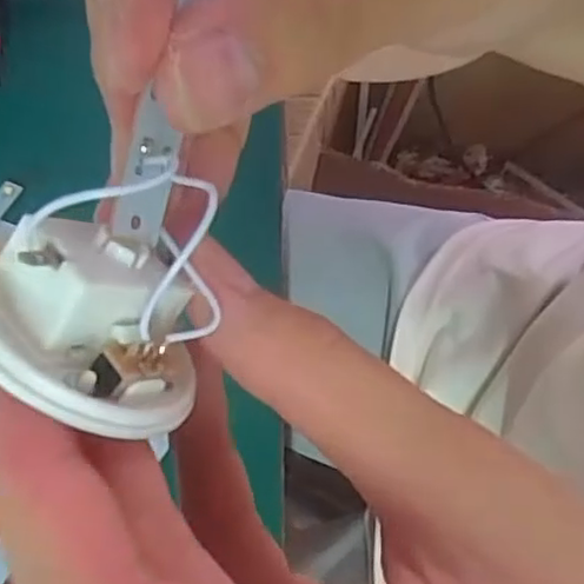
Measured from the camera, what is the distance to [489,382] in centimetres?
38.7

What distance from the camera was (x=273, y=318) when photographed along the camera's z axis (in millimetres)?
113

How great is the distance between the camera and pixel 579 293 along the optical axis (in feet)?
1.256

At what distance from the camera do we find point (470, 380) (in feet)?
1.284

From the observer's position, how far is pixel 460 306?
1.345 feet

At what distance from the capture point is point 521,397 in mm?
367

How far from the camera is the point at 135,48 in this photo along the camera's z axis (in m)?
0.096

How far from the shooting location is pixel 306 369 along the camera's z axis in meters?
0.111

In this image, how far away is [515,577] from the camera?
99 mm
